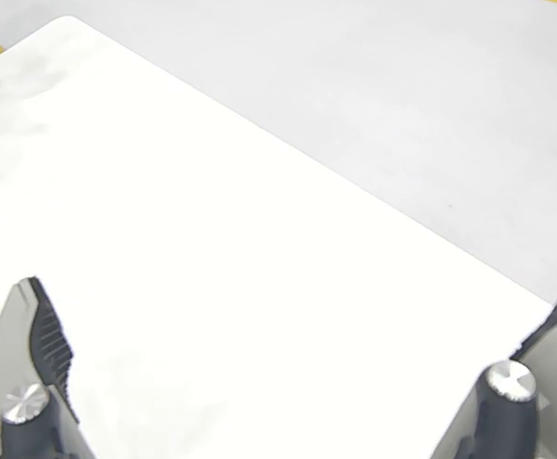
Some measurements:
**Question:** Tell which is farther away: the point at [344, 61] or the point at [512, 428].
**Answer:** The point at [344, 61].

**Question:** Depth-wise, which is further back, the point at [303, 34] or the point at [317, 421]?
**Answer:** The point at [303, 34].

**Question:** Estimate the real-world distance between the point at [198, 165] and the point at [317, 421]. No need to be exact.
**Answer:** Roughly 279 mm.

**Question:** How far away from the viewer does the point at [21, 220] sit? No need to be exact.
**Answer:** Roughly 468 mm.

**Question:** Is the gap between the camera and the point at [97, 281] smaller than 200 mm? True or false?
**Answer:** False.

**Question:** distance from camera to the point at [198, 165]? No need to be exact.
**Answer:** Roughly 461 mm.

